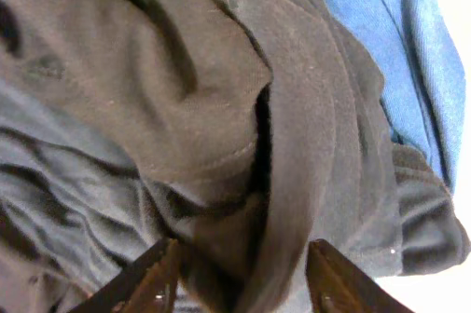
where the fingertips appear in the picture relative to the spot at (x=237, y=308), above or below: Above.
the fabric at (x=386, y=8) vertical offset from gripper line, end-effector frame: 0.070m up.
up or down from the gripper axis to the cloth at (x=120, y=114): Up.
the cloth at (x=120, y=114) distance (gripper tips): 0.063m.
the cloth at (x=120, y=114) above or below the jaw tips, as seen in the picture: Above.
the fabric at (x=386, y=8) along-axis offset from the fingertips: 0.110m.
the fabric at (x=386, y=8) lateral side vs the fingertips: Right.
